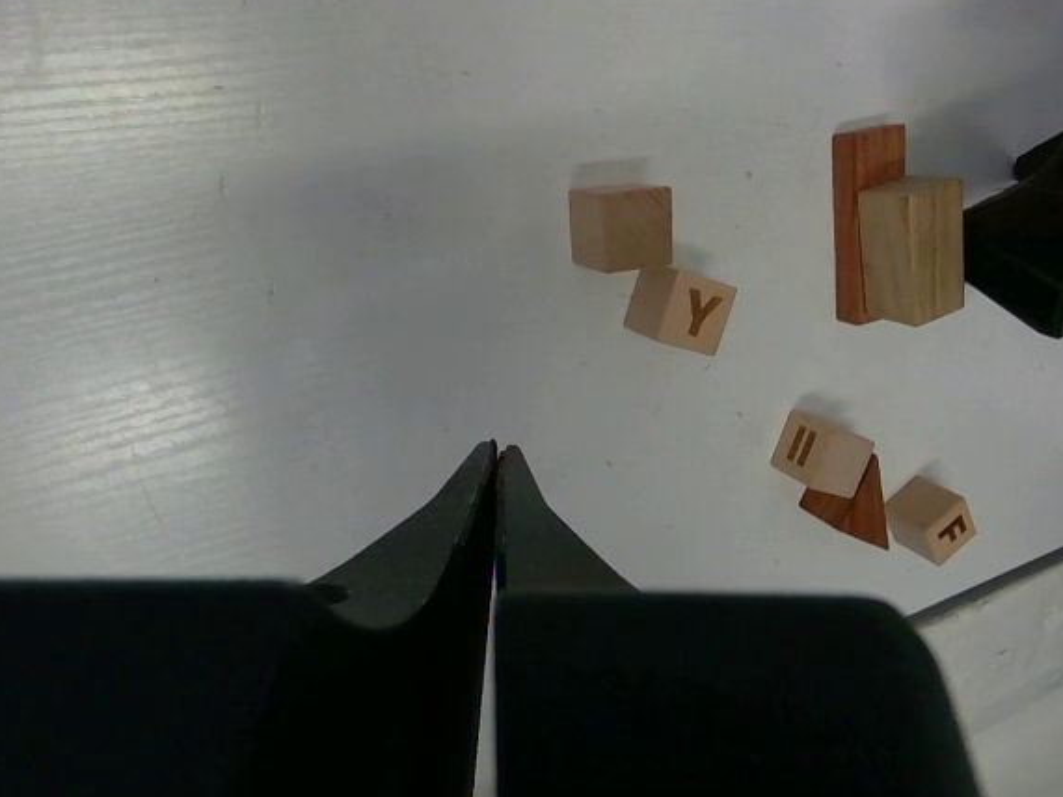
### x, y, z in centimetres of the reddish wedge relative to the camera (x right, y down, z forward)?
(16.1, 6.7, 35.8)

